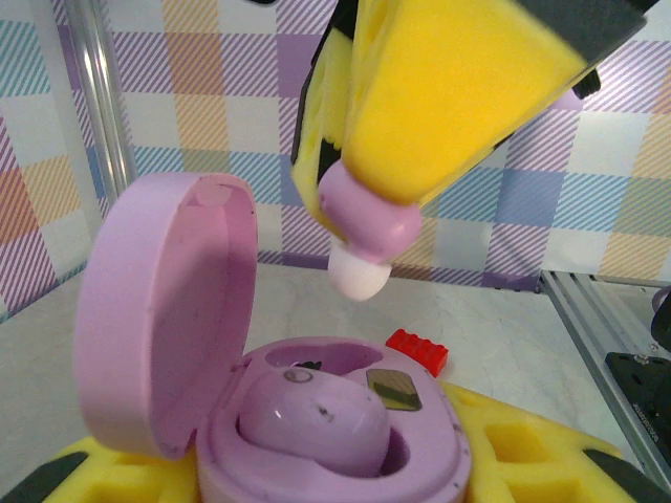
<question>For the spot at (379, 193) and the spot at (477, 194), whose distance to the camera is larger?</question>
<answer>the spot at (477, 194)</answer>
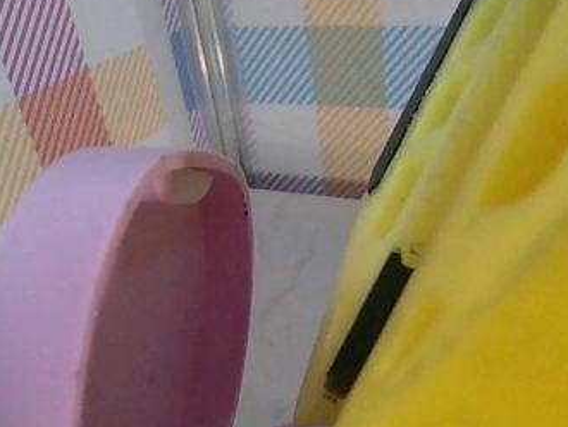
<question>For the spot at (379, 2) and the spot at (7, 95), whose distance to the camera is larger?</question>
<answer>the spot at (379, 2)</answer>
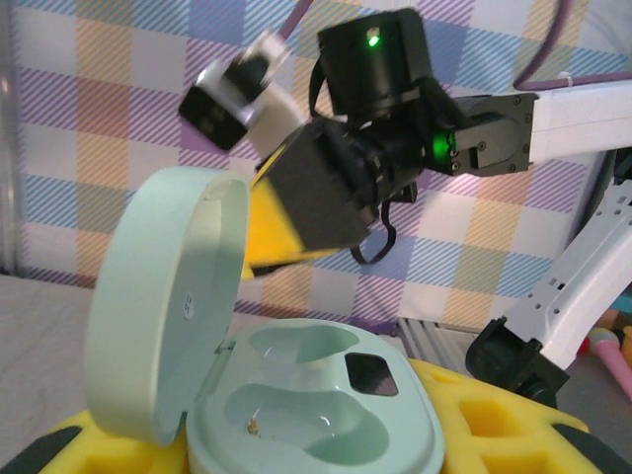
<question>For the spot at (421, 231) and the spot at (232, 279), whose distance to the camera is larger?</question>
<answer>the spot at (421, 231)</answer>
